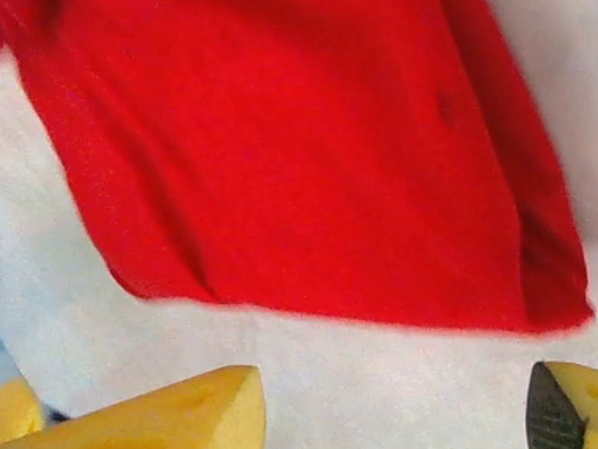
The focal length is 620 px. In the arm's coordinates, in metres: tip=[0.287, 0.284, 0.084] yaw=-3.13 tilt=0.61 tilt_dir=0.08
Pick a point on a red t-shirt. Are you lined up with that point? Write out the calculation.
Red t-shirt: at (252, 66)
Where the gripper would land if it went straight down: (552, 209)
Error right in the picture ≈ -0.080 m
Error up in the picture ≈ 0.021 m
Picture right, in the arm's axes = (cos(yaw), sin(yaw)) = (cos(-3.13), sin(-3.13)) = (-1.000, -0.012)
Picture up, in the arm's axes = (-sin(yaw), cos(yaw)) = (0.012, -1.000)
Move = error right × picture right + error up × picture up = -0.080 × (-1.000, -0.012) + 0.021 × (0.012, -1.000) = (0.080, -0.020) m
New position = tip + move = (0.287, 0.284) + (0.080, -0.020) = (0.367, 0.264) m
Length of the move = √(0.080² + (-0.020)²) = 0.082 m
Lined up (within 0.02 m)? 0.082 ≥ 0.02, so no
